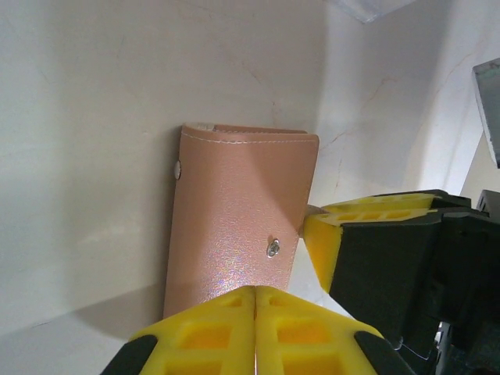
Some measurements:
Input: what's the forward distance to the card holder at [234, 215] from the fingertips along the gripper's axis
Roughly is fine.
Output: Something like 3 centimeters.
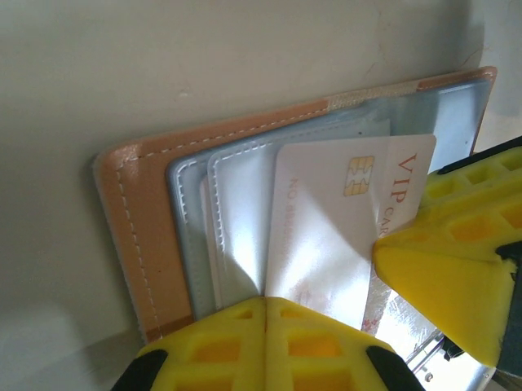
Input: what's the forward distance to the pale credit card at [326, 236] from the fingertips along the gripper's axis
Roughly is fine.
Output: Something like 1 centimeter.
